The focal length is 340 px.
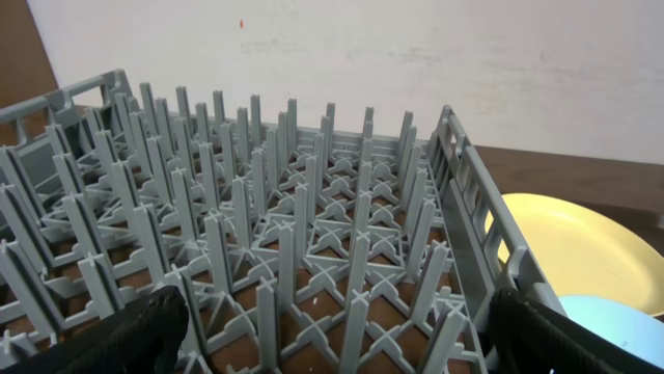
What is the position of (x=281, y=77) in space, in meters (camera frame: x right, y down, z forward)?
(-0.091, -0.189, 0.576)

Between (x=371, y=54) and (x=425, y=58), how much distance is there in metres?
0.09

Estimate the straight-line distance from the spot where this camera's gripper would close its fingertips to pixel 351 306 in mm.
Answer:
98

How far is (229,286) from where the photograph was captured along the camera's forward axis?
27.1cm

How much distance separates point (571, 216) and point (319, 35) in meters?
0.44

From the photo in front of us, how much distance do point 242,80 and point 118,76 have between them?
0.604 feet

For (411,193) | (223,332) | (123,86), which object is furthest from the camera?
(123,86)

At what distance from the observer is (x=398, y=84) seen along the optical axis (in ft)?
1.86

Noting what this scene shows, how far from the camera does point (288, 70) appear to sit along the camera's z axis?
568 mm

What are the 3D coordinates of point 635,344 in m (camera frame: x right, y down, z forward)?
(0.211, 0.109, 0.234)

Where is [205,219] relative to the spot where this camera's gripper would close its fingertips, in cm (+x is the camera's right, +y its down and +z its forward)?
(-8.8, -1.2, 13.7)

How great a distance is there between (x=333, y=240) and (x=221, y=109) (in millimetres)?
274

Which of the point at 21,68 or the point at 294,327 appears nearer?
the point at 294,327

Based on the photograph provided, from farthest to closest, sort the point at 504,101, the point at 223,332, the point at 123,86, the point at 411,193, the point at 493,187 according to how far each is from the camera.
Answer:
1. the point at 504,101
2. the point at 123,86
3. the point at 411,193
4. the point at 493,187
5. the point at 223,332

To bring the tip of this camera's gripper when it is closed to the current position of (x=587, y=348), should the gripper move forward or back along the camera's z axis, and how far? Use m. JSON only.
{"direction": "back", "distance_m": 0.033}

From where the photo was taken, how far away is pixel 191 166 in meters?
0.42

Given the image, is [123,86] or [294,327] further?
[123,86]

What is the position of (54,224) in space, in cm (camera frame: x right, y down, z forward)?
(-26.8, 3.5, 31.8)

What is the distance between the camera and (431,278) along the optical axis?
0.24 metres

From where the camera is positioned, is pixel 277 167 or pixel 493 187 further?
pixel 277 167

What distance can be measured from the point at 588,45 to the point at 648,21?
0.255 feet

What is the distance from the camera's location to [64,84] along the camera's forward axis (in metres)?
0.61

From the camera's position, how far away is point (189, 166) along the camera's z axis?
419mm

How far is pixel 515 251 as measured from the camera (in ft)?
0.73

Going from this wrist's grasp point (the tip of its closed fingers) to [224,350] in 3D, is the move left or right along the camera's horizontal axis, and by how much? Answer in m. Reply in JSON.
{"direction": "left", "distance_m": 0.079}

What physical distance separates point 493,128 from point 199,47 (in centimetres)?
52.5

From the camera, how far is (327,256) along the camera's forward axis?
32.8 cm
